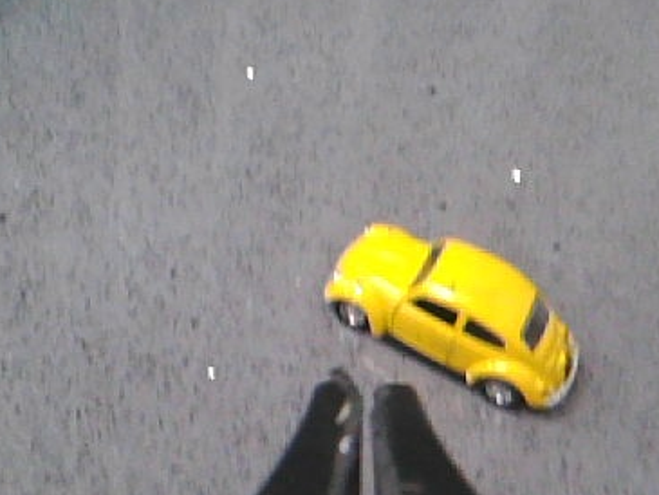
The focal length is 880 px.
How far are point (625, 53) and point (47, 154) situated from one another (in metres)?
0.365

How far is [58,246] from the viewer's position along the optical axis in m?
0.381

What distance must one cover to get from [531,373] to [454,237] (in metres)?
0.093

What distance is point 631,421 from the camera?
37.3 centimetres

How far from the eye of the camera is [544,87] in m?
0.522

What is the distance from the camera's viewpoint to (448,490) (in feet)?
0.281

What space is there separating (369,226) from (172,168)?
0.098 meters

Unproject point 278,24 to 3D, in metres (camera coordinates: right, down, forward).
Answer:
(-0.030, -0.131, 0.517)

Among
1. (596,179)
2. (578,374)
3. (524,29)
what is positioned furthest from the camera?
(524,29)

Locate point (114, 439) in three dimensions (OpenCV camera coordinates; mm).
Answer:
(-77, 69, 328)

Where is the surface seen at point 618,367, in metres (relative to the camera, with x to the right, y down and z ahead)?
(0.128, 0.053, 0.391)

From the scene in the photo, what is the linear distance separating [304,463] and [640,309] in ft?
1.174

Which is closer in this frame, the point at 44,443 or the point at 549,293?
the point at 44,443

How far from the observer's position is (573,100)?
519 millimetres

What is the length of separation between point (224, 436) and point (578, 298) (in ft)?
0.591

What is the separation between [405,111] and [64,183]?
0.186 meters

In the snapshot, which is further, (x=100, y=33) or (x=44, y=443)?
(x=100, y=33)

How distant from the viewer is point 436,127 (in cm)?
48.0

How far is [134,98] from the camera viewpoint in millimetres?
452

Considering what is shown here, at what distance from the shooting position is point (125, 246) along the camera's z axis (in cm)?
38.7

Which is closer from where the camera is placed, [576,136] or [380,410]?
[380,410]

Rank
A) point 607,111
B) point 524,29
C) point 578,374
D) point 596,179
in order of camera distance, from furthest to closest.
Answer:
point 524,29
point 607,111
point 596,179
point 578,374

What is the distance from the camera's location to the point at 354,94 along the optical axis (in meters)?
0.486
